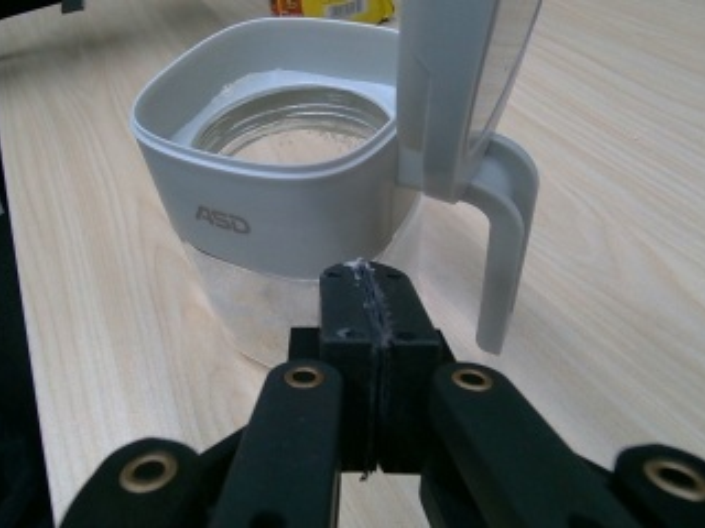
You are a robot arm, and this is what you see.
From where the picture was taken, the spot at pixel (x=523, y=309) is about 7.9 inches away.
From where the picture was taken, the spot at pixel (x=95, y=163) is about 11.0 inches away.
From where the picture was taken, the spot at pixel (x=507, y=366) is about 7.3 inches away.
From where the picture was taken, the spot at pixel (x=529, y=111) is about 11.5 inches away.
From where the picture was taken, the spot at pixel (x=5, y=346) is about 12.0 inches away.
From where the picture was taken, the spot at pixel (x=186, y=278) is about 8.6 inches away.
